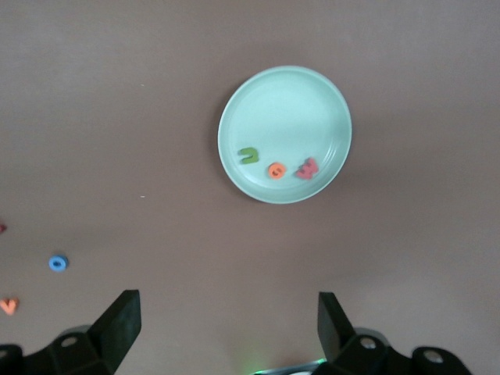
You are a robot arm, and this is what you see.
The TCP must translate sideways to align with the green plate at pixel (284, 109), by 6.2 centimetres to the right.
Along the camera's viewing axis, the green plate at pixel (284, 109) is 44.6 centimetres out.
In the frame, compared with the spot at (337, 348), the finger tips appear higher.
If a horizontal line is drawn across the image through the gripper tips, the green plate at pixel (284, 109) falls above it.
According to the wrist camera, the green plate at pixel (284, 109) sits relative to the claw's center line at 14.2 centimetres up.
